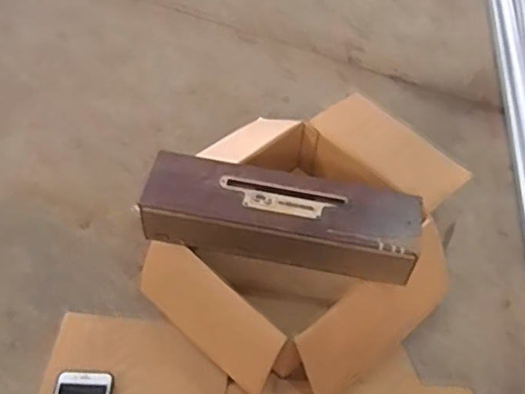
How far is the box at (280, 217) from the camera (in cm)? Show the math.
Endpoints: (140, 194), (419, 244)
Physical span ≈ 39.0 cm
Span in the image = sqrt((419 - 140)^2 + (244 - 194)^2) = 283 px
Focal length ≈ 600 px
Depth = focal length * physical span / span in the image = 600 * 39.0 / 283 = 82.7 cm
